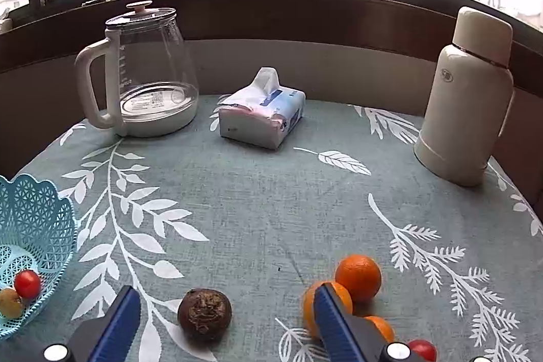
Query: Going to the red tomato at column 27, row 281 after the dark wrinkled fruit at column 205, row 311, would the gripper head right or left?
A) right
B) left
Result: B) left
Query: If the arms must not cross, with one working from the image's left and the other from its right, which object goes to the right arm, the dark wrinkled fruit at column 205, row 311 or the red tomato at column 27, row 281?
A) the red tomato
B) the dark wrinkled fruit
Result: B) the dark wrinkled fruit
